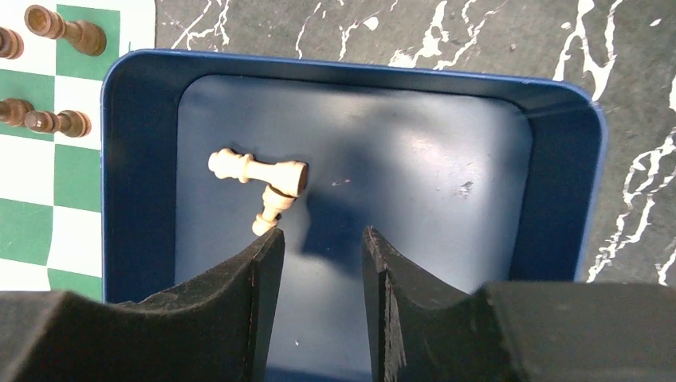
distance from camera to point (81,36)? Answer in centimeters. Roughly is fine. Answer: It's about 17 cm away.
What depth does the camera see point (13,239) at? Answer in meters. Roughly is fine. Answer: 0.20 m or so.
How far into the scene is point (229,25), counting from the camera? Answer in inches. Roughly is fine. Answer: I'd estimate 7 in.
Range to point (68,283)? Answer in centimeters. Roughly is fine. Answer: I'd say 21 cm.
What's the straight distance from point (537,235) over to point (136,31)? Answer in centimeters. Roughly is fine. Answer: I get 22 cm.
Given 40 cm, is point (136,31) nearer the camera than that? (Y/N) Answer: Y
